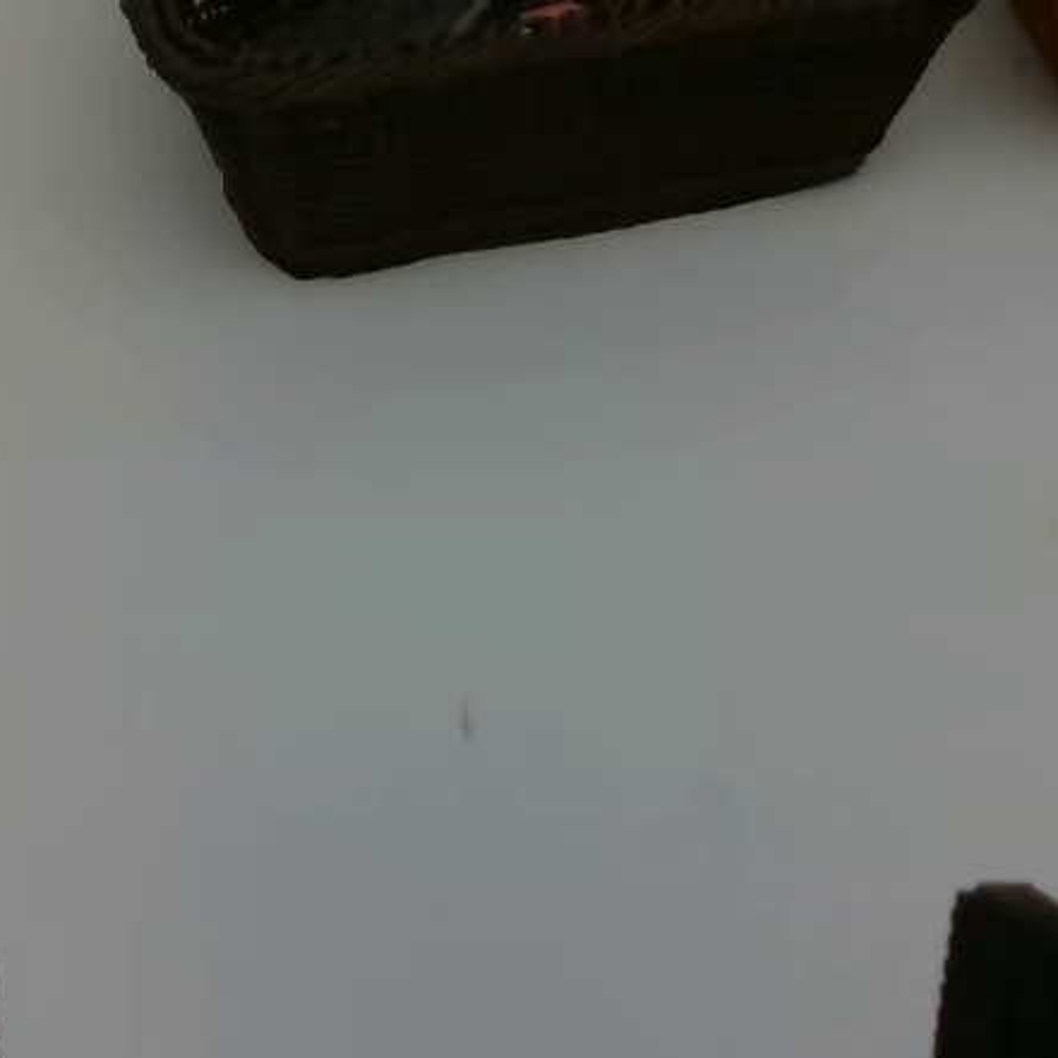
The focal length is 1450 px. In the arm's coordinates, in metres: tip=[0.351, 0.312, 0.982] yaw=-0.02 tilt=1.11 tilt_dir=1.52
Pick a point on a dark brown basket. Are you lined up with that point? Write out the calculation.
Dark brown basket: at (555, 142)
Where the gripper would land if it went straight down: below the picture
Error right in the picture ≈ 0.052 m
Error up in the picture ≈ 0.364 m
Picture right, in the arm's axes = (cos(yaw), sin(yaw)) = (cos(-0.02), sin(-0.02)) = (1.000, -0.020)
Picture up, in the arm's axes = (-sin(yaw), cos(yaw)) = (0.020, 1.000)
Move = error right × picture right + error up × picture up = 0.052 × (1.000, -0.020) + 0.364 × (0.020, 1.000) = (0.059, 0.363) m
Target = tip + move = (0.351, 0.312) + (0.059, 0.363) = (0.410, 0.675) m
Length of the move = √(0.059² + 0.363²) = 0.368 m
Lined up (within 0.02 m)? 0.368 ≥ 0.02, so no
